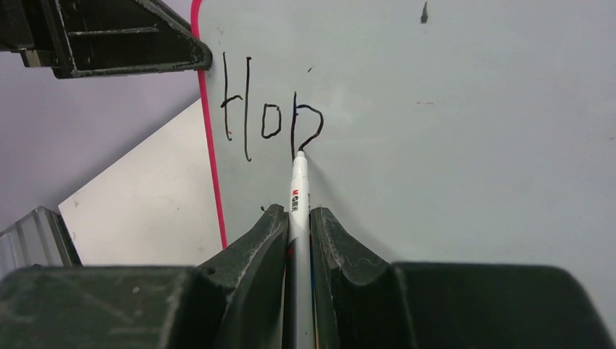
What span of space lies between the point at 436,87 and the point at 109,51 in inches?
7.55

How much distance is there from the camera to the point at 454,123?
0.143 meters

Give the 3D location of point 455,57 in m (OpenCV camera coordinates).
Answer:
(0.064, -0.050, 0.133)

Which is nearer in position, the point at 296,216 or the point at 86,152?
the point at 296,216

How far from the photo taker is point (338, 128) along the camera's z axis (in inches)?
7.02

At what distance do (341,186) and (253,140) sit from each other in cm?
7.0

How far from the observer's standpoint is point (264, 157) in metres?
0.219

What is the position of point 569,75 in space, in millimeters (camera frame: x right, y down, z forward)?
(98, -36, 115)

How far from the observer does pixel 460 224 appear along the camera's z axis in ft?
0.521

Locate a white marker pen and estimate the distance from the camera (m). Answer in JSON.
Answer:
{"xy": [298, 193], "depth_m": 0.155}

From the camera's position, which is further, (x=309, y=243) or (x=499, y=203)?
(x=499, y=203)

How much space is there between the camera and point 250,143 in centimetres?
22.0

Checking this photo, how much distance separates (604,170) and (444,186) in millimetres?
59

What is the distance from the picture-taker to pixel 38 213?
0.533m

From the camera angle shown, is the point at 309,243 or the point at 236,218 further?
the point at 236,218

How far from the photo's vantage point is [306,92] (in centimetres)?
18.1

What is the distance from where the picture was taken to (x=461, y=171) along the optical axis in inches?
5.87

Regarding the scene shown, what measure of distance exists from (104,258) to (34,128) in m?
0.238
